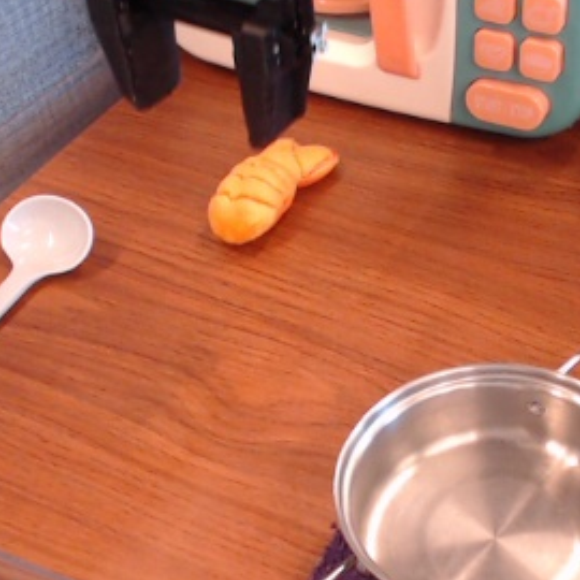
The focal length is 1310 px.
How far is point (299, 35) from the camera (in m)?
0.436
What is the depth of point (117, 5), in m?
0.459
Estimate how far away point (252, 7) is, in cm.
44.8
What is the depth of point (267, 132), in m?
0.464
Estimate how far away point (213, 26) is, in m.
0.453
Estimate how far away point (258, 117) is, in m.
0.460
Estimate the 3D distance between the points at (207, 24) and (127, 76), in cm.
4.4
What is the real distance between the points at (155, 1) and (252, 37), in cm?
4.9
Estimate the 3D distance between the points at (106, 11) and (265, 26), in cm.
6.7
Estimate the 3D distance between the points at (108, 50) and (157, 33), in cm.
2.1
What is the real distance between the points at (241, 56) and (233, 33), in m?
0.014
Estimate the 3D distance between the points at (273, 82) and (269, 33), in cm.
1.9
